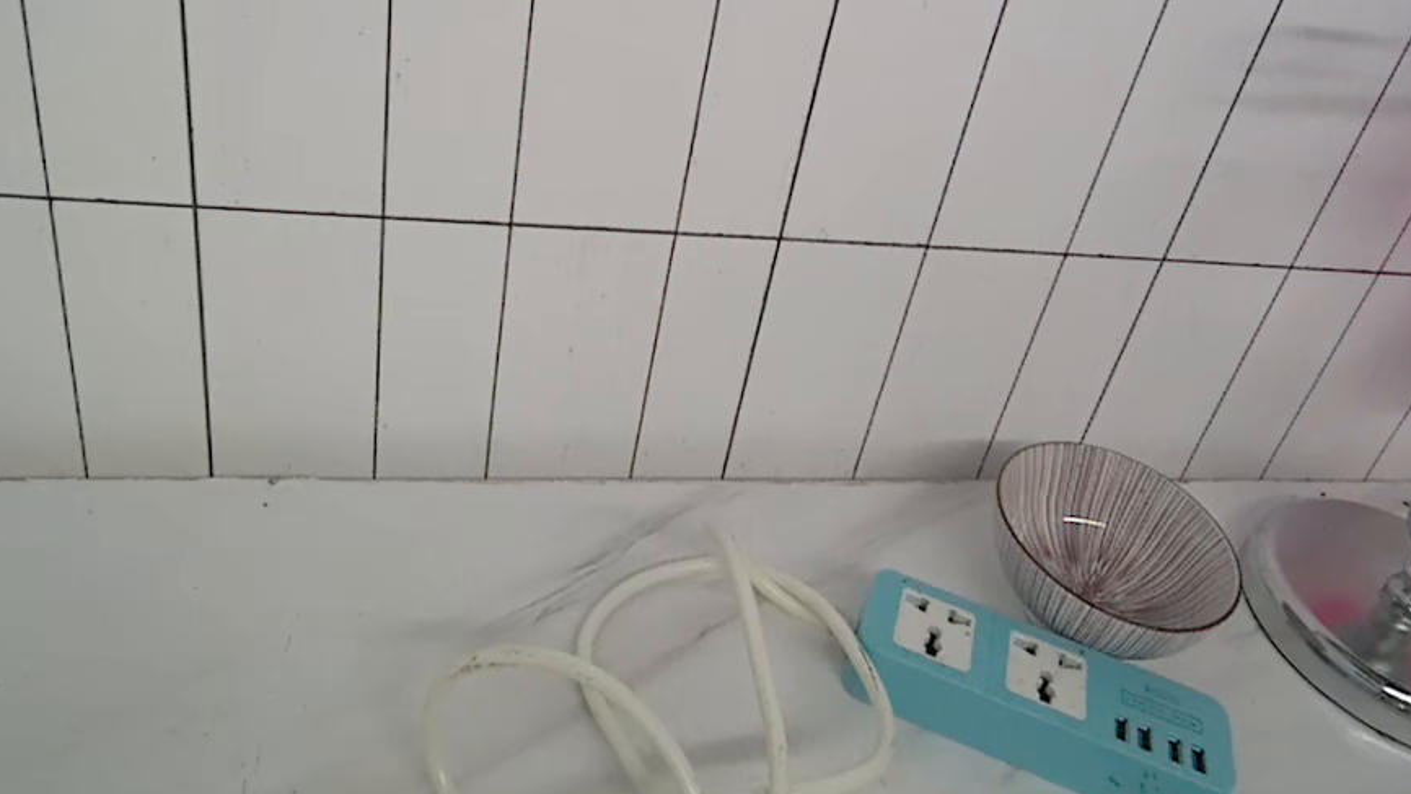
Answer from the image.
Does the power strip at 1115,732 surpass 9 centimeters in width?
=> No
distance from camera to the power strip at 1115,732? Answer in cm. No need to be exact. Answer in a sentence.
=> The camera depth at the power strip at 1115,732 is 45 centimeters.
